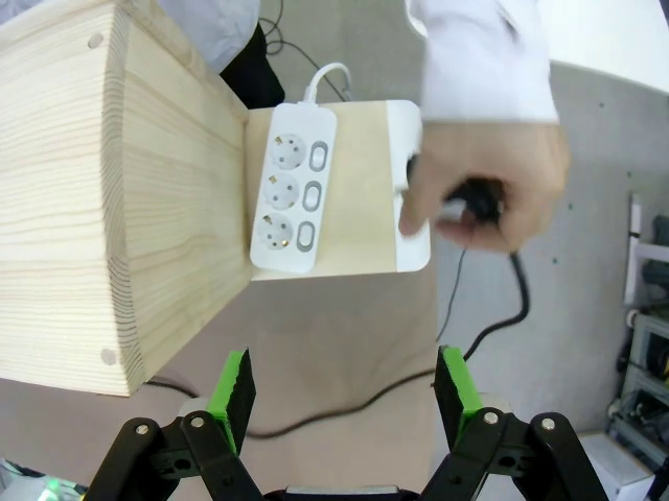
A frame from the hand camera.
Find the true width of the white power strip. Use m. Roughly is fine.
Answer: 0.07 m
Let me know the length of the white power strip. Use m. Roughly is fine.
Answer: 0.18 m
